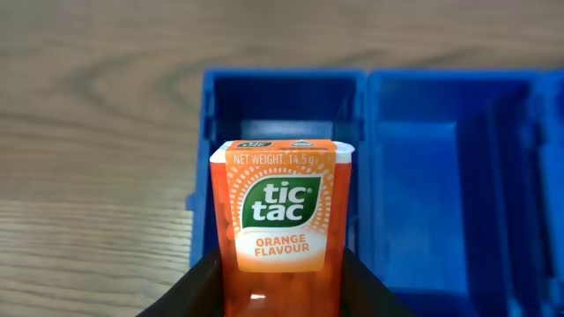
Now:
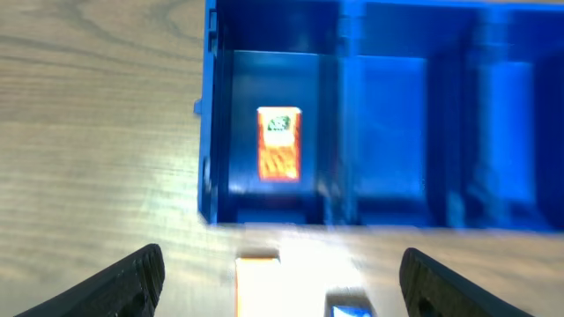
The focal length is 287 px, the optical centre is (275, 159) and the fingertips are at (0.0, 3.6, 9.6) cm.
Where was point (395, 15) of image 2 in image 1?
[414, 87]
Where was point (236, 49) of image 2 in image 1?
[242, 120]
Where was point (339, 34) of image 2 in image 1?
[355, 112]
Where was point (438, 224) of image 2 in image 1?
out of view
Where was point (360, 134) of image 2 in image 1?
[387, 216]
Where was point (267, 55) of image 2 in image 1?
[275, 126]
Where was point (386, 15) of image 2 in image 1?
[405, 87]
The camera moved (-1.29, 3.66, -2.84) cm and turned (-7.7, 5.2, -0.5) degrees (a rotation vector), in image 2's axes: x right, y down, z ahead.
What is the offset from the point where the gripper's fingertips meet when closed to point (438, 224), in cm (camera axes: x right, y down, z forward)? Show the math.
Match in image 1: out of view, so can't triangulate
Depth ~ 23.4 cm
Right of the camera = (x - centre x) * depth / focal length = (438 - 275) * 23.4 / 287 = 13.3 cm
Down from the camera = (y - centre y) * depth / focal length = (224 - 159) * 23.4 / 287 = 5.3 cm
Offset = (right, down, depth) - fingertips = (13.3, 5.3, 23.4) - (0.0, 3.6, 9.6) = (13.3, 1.7, 13.8) cm
Would the fingertips close on that exact spot? no
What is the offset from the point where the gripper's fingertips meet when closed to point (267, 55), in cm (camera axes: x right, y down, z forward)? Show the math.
Match in image 1: (275, 126)
Lens distortion: small
With the camera's turn undone = (275, 126) rotated by (7.7, -5.2, 0.5) degrees = (249, 86)
Parallax in y = 86 - 55 = 31 px
Pixels from centre = 86 - 159 = -73 px
Depth = (focal length * move down - pixels from centre * move ahead) / parallax = (287 * 3.66 - (-73) * (-2.84)) / 31 = (1050.42 - 207.32) / 31 = 843.1 / 31 = 27.2 cm
Right of the camera = (x - centre x) * depth / focal length = (267 - 275) * 27.2 / 287 = -0.8 cm
Down from the camera = (y - centre y) * depth / focal length = (55 - 159) * 27.2 / 287 = -9.9 cm
Offset = (right, down, depth) - fingertips = (-0.8, -9.9, 27.2) - (0.0, 3.6, 9.6) = (-0.8, -13.5, 17.6) cm
Would the fingertips close on that exact spot? no
